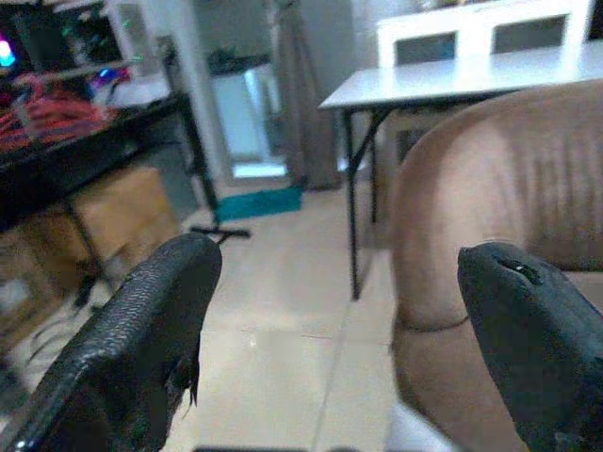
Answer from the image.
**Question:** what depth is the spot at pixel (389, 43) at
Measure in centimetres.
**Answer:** 144.0 centimetres

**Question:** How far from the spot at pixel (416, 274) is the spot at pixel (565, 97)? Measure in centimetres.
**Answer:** 49.3 centimetres

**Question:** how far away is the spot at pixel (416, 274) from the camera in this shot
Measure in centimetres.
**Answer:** 66.3 centimetres

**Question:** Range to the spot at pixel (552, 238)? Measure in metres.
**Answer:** 0.774 metres

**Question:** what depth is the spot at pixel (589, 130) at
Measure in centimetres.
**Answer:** 75.0 centimetres

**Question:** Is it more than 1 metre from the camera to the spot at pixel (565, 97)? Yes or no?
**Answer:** No

